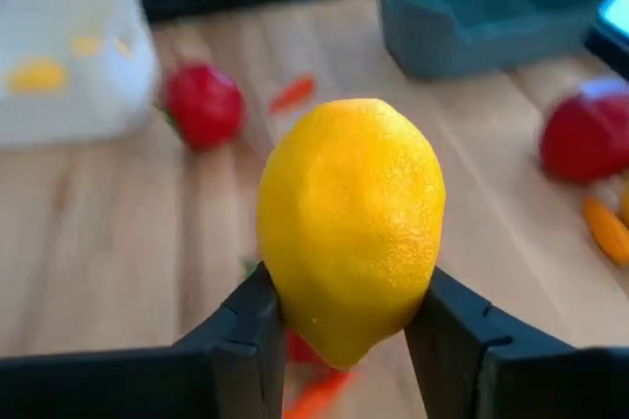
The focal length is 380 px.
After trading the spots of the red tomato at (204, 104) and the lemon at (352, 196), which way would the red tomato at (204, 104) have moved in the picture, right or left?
right
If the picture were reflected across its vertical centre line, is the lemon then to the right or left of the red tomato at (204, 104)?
left
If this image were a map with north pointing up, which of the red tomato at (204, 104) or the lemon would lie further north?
the red tomato
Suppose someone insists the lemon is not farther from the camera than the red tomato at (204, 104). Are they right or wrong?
right
